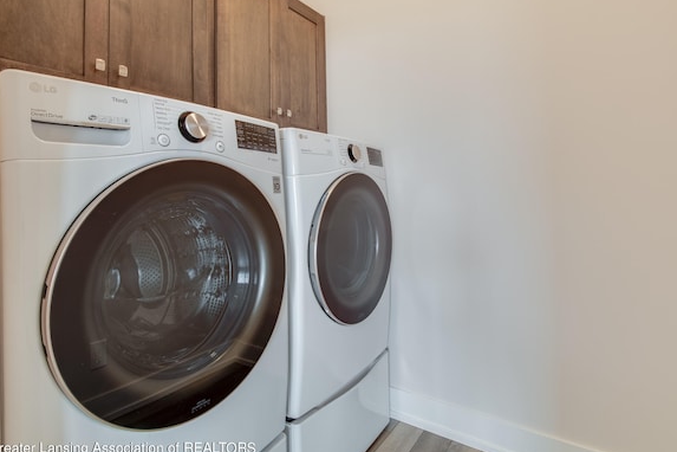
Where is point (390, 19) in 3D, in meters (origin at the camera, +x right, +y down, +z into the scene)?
(0.24, -0.96, 1.65)

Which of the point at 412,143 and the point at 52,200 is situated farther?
the point at 412,143

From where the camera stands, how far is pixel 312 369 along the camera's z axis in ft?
3.61

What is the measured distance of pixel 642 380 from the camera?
1.21 meters

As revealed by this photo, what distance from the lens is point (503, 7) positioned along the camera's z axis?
1.39 metres

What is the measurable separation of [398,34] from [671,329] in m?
1.50

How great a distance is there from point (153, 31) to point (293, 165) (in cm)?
65

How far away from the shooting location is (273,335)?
0.96 m

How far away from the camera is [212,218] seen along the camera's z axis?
2.69ft

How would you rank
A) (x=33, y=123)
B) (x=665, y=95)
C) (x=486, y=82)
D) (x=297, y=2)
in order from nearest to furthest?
(x=33, y=123)
(x=665, y=95)
(x=486, y=82)
(x=297, y=2)

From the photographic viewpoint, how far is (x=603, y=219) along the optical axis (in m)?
1.24

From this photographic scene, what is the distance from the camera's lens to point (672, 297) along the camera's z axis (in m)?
1.16

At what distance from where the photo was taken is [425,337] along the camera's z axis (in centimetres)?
161

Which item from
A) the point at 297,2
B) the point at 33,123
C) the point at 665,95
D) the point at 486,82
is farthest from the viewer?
the point at 297,2

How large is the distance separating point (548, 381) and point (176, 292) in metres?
1.34

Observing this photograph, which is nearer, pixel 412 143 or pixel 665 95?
pixel 665 95

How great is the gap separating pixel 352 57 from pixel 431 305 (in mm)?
1246

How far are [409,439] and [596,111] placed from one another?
143 centimetres

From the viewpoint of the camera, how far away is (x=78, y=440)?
1.99 feet

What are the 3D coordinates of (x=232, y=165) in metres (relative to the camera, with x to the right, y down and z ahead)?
(-0.25, -0.14, 0.84)

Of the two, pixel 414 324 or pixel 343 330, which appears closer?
pixel 343 330

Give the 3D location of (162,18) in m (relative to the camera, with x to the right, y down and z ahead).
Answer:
(-0.58, -0.68, 1.15)

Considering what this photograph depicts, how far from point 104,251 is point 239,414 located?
0.51 meters
